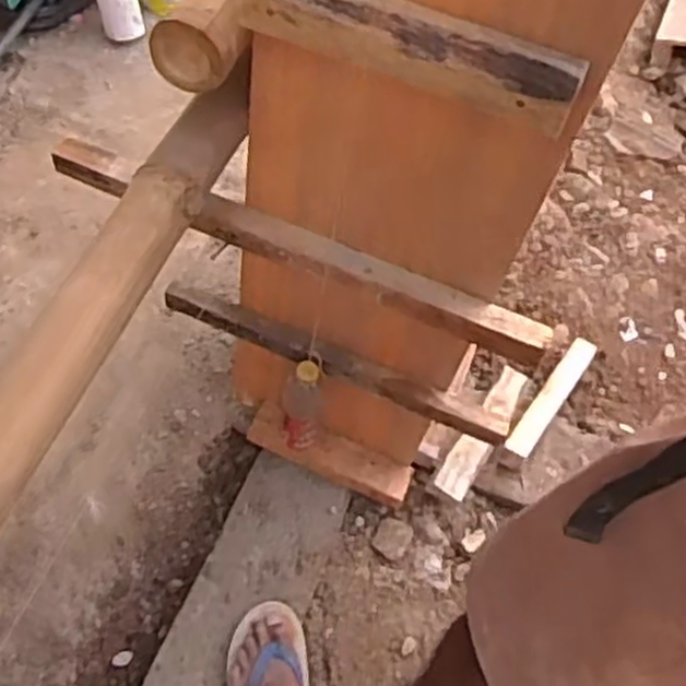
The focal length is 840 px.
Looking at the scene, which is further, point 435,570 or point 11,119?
point 11,119

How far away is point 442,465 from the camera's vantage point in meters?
1.32

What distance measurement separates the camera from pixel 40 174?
1649mm

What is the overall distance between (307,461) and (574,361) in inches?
19.25

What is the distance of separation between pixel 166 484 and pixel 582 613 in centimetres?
92.7

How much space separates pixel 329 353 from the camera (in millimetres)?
1114

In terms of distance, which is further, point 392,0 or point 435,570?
point 435,570

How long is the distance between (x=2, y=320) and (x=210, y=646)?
27.40 inches

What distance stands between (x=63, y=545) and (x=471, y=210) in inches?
34.19

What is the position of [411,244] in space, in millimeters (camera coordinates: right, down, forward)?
(74, -108, 908)

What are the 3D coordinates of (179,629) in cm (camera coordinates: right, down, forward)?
(-22.7, 39.3, 120.2)

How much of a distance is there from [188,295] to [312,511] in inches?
15.87

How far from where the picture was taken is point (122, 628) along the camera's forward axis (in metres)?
1.27

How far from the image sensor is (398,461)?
1.33 m

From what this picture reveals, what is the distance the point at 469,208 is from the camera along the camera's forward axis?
864 millimetres

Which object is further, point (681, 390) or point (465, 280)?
point (681, 390)

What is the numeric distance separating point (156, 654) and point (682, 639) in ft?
2.92

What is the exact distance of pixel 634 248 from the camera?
1626mm

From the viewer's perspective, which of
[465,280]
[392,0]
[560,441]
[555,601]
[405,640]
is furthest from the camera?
[560,441]

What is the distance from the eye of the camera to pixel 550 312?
155.2 cm

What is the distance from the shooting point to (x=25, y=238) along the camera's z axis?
1.57 m

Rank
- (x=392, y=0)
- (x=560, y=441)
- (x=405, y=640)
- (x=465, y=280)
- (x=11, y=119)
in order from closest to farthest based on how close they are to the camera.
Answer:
(x=392, y=0), (x=465, y=280), (x=405, y=640), (x=560, y=441), (x=11, y=119)

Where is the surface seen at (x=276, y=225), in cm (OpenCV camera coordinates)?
(-7.4, -13.2, 93.0)
